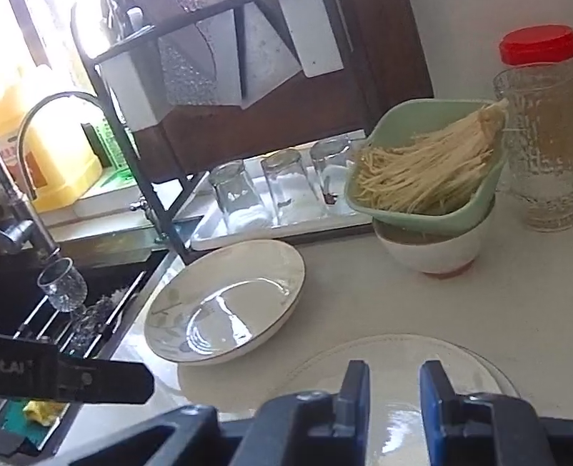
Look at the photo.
Prompt: Which lies at a shorter distance from the camera: the spot at (337,197) or the spot at (185,10)?
Response: The spot at (185,10).

Prompt: Give the depth of the spot at (541,10) relative to the camera. A rough figure will do.
Response: Approximately 53 cm.

Prompt: Which would the camera see as farther away: the spot at (335,21) or the spot at (286,254)?
Response: The spot at (286,254).

Prompt: Q: distance between the spot at (337,197) and the spot at (541,10)? A rough figure will do.
Response: Approximately 34 cm.

Prompt: So how far away from us is the spot at (505,93) in this picture? A rough figure will do.
Response: Approximately 49 cm.

Prompt: What distance separates the spot at (381,296) from the camera? A rough figure will do.
Response: Approximately 51 cm.

Prompt: how far between the spot at (381,296) and the spot at (335,21)
A rough figure will do.
Response: Approximately 27 cm.

